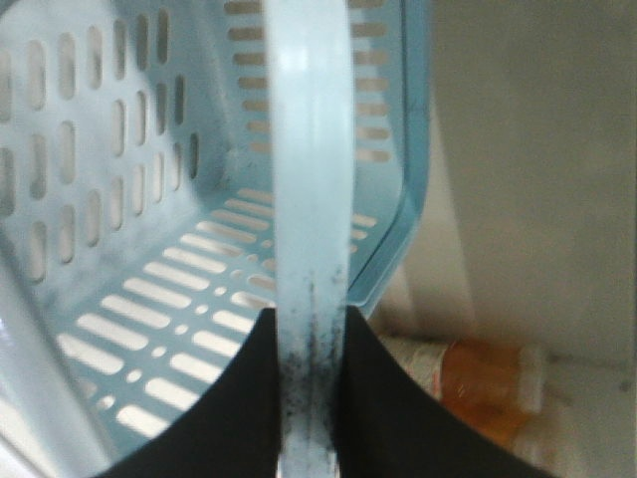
distance camera the spot at pixel (278, 94)
Give it in centimeters. Just the number. 7.8
How far does the camera sit from the spot at pixel (62, 282) in centimeters? Just the number. 28.9
From this vantage point, how far off is the spot at pixel (512, 64) in centimeters? Just the number. 41.4
